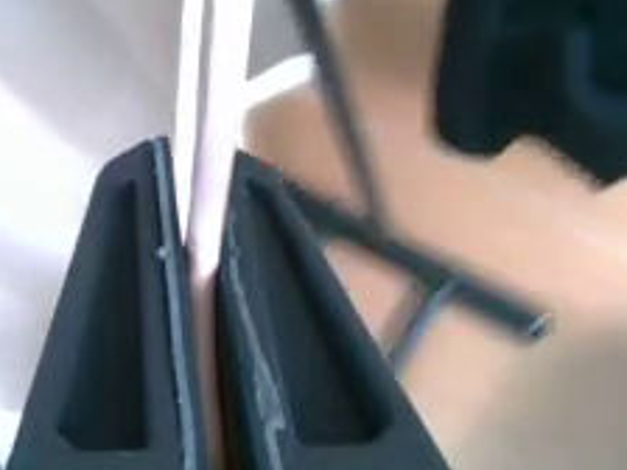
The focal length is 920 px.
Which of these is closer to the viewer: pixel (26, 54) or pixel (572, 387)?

Pixel (26, 54).

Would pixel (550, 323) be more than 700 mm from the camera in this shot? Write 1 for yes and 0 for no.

1

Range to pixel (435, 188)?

1269 mm.

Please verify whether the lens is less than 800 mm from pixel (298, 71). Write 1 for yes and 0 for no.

0

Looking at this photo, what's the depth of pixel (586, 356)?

1173 mm.

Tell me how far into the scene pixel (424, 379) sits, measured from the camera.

1195 mm.

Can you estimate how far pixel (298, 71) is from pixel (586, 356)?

532 mm.

